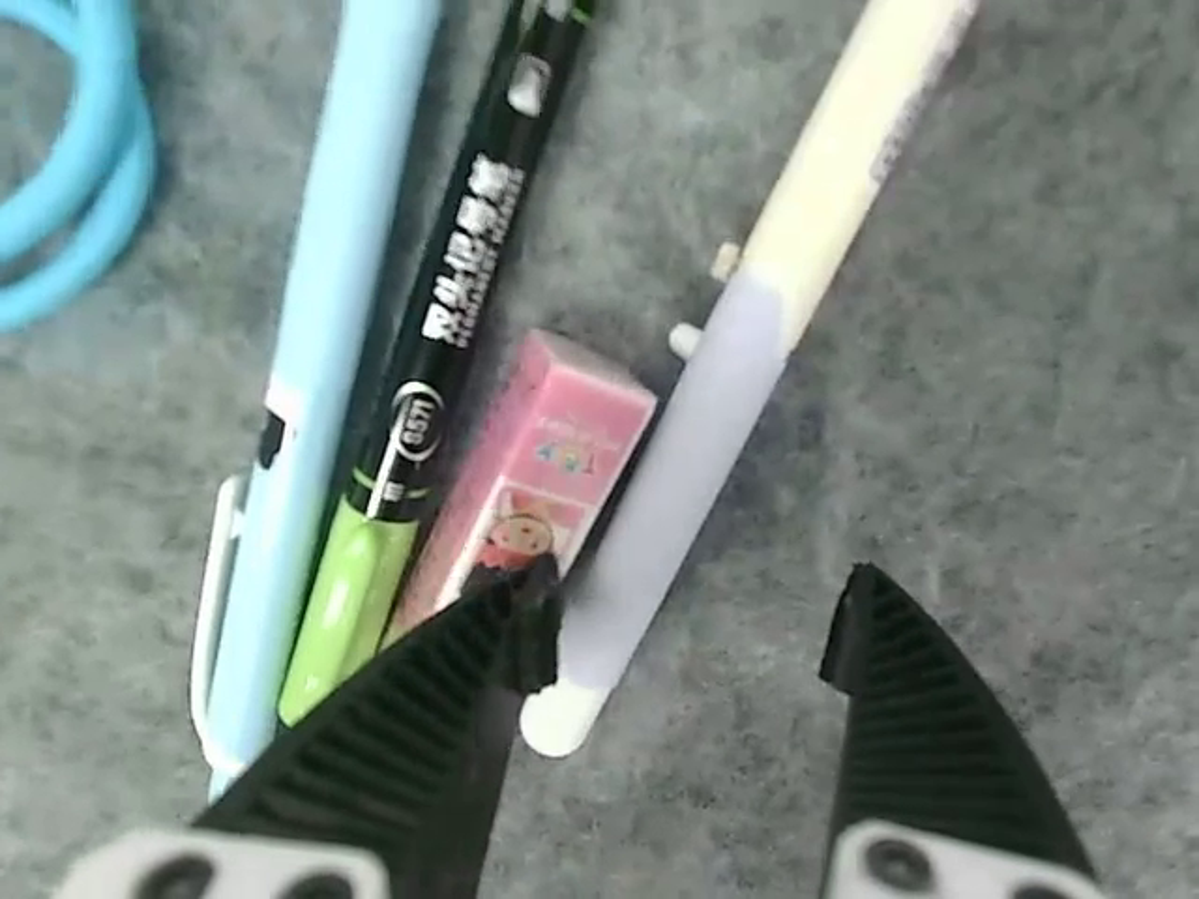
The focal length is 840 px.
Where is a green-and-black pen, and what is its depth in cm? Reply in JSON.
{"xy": [384, 501], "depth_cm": 12.0}
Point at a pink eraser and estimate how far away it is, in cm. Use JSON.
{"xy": [568, 420], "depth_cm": 11.3}
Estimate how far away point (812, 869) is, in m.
0.15
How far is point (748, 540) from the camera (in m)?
0.13
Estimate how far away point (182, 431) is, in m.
0.13
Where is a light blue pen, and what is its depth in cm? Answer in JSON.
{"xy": [265, 542], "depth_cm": 12.6}
